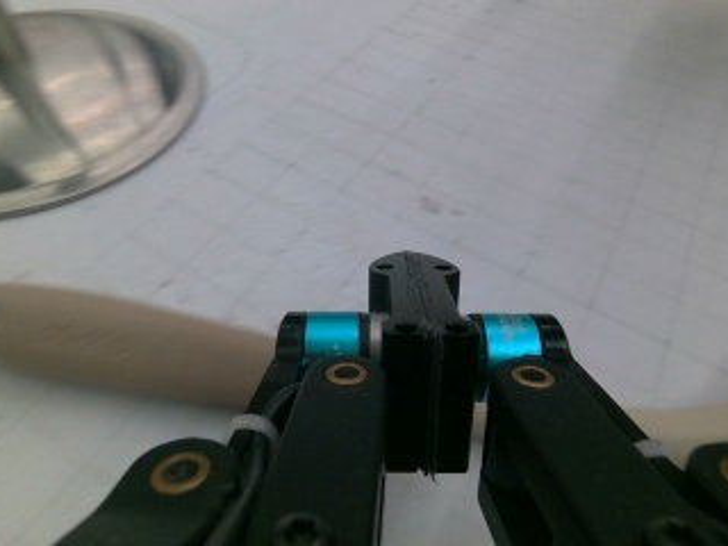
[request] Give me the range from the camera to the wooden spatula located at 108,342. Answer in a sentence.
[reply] That's 4.5 in.
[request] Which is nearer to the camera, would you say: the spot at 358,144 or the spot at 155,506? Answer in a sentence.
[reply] That would be the spot at 155,506.
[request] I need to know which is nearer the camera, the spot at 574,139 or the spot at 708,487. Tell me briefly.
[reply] The spot at 708,487, I think.
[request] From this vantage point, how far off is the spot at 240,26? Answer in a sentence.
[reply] Its depth is about 10.1 in.
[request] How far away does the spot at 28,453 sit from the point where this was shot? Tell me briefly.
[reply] Close to 4.8 in.
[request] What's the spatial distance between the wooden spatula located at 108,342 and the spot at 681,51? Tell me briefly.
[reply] Roughly 12.2 in.
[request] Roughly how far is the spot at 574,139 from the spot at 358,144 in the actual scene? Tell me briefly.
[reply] Roughly 3.7 in.
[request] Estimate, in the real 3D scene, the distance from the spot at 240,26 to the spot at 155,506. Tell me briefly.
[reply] Best guess: 10.3 in.
